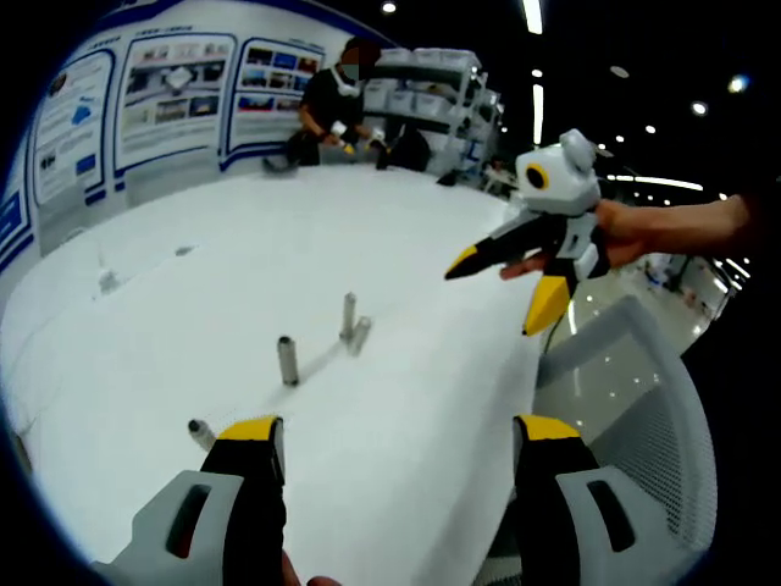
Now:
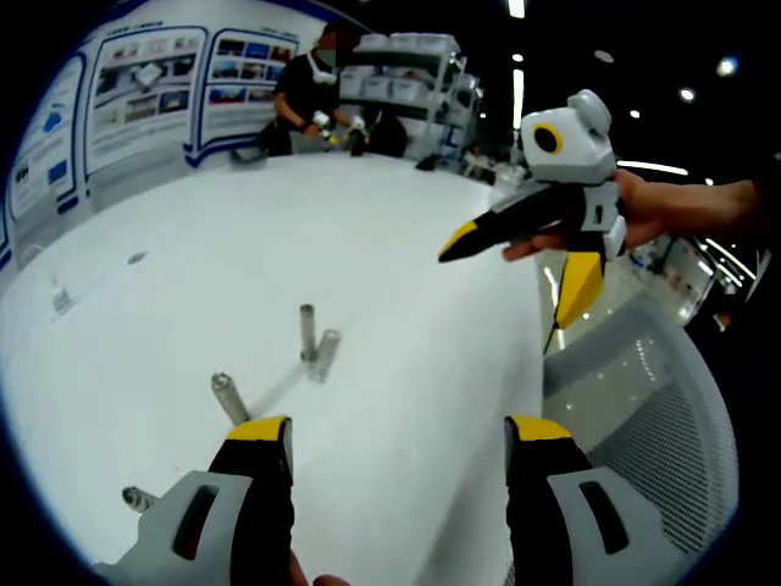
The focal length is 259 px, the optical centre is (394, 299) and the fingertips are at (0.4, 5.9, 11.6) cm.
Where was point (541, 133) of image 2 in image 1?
[531, 172]
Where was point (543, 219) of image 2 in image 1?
[531, 245]
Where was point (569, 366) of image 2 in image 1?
[560, 363]
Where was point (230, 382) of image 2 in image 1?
[292, 344]
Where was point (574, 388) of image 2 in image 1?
[562, 383]
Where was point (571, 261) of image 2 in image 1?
[542, 284]
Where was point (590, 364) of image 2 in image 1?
[578, 361]
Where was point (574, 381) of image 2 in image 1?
[562, 376]
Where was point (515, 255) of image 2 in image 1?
[510, 274]
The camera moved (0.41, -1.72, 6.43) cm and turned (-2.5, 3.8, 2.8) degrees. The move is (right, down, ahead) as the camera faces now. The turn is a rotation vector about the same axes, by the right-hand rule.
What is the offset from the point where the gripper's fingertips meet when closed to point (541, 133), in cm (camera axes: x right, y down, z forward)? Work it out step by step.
Same point in image 1: (531, 172)
Lens distortion: too large to triangulate
Estimated depth: about 14.6 cm
Right of the camera: about 11.3 cm
Down from the camera: about -12.8 cm
Offset = (right, down, depth) - fingertips = (11.3, -12.8, 14.6) - (0.4, 5.9, 11.6) = (10.9, -18.7, 3.0) cm
Would closing now pinch that exact spot? no
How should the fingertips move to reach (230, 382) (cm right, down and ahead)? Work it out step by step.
Same point in image 1: (292, 344)
Lens distortion: too large to triangulate
Estimated depth: about 12.8 cm
Right of the camera: about -9.9 cm
Down from the camera: about 5.0 cm
Offset = (right, down, depth) - fingertips = (-9.9, 5.0, 12.8) - (0.4, 5.9, 11.6) = (-10.3, -0.9, 1.2) cm
Would closing now pinch that exact spot? no
